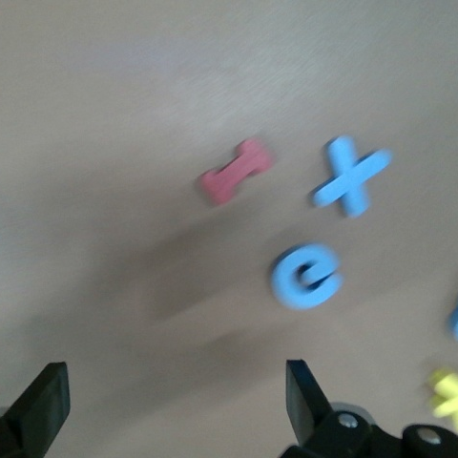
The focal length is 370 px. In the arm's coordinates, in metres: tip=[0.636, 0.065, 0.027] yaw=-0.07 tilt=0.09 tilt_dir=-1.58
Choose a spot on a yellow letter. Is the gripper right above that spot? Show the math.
Yellow letter: pixel (457, 398)
Going straight down, the gripper lands at: (181, 329)
Gap right in the picture ≈ 0.152 m
Gap up in the picture ≈ -0.043 m
Picture right, in the arm's axes = (cos(yaw), sin(yaw)) = (cos(-0.07), sin(-0.07)) = (0.998, -0.070)
Picture up, in the arm's axes = (-sin(yaw), cos(yaw)) = (0.070, 0.998)
Move = gap right × picture right + gap up × picture up = 0.152 × (0.998, -0.070) + (-0.043) × (0.070, 0.998) = (0.149, -0.054) m
Goal = tip + move = (0.636, 0.065) + (0.149, -0.054) = (0.785, 0.011) m
Distance to move = √(0.149² + (-0.054)²) = 0.158 m
Lined up (within 0.02 m)? 0.158 ≥ 0.02, so no
